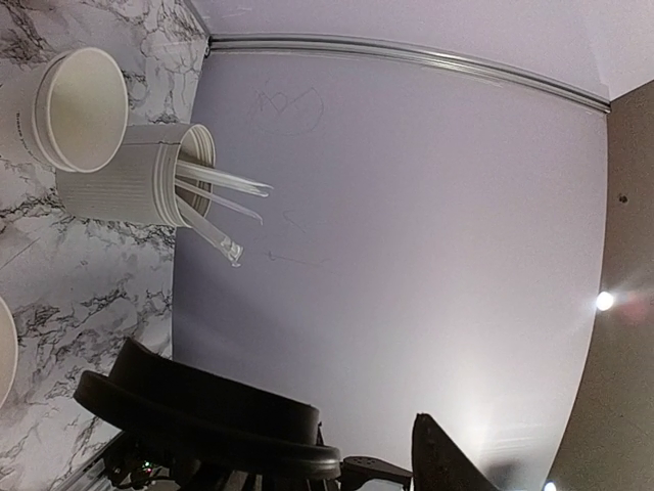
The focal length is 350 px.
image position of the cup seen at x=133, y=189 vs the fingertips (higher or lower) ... Higher
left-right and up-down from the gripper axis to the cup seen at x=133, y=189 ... Left 187 mm and up 23 mm
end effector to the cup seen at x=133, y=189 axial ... 217 mm
